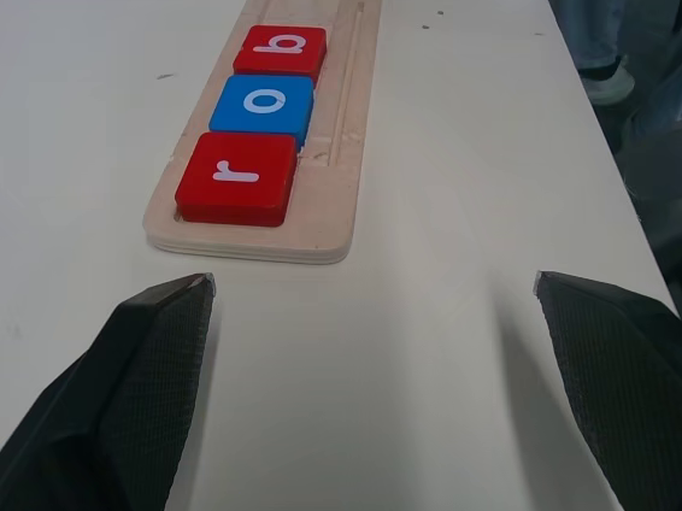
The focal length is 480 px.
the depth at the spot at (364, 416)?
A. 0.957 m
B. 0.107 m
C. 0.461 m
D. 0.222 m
B

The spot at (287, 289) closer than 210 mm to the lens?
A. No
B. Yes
B

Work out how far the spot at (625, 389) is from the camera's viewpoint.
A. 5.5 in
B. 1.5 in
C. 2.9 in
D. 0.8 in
C

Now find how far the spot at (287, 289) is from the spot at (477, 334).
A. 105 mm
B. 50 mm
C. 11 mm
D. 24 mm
B

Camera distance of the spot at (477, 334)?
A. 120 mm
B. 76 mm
A

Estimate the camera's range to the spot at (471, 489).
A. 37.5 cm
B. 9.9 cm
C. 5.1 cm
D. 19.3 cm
B

